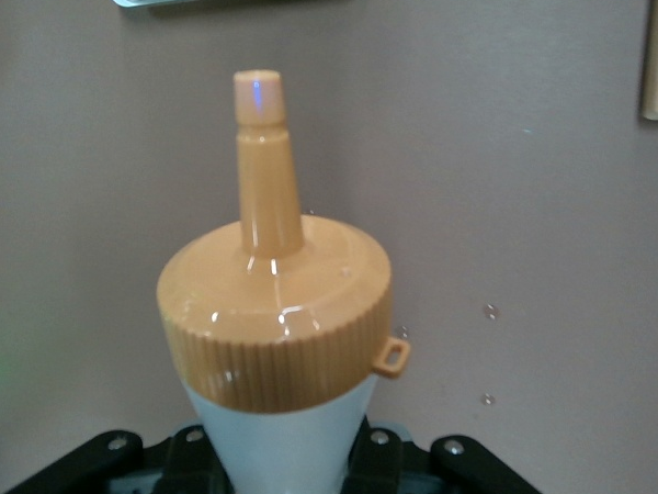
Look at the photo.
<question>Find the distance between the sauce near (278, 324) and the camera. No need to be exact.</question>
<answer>Approximately 8 cm</answer>
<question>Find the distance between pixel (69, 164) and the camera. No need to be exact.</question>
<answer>Approximately 38 cm</answer>
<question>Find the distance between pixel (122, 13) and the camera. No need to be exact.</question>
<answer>Approximately 35 cm</answer>
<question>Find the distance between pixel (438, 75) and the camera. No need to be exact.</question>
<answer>Approximately 30 cm</answer>
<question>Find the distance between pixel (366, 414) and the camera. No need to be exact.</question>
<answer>Approximately 13 cm</answer>
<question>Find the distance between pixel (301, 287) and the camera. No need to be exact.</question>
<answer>Approximately 9 cm</answer>
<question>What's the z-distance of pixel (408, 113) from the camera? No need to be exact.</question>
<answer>Approximately 31 cm</answer>
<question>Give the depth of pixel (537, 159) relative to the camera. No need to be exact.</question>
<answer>Approximately 29 cm</answer>
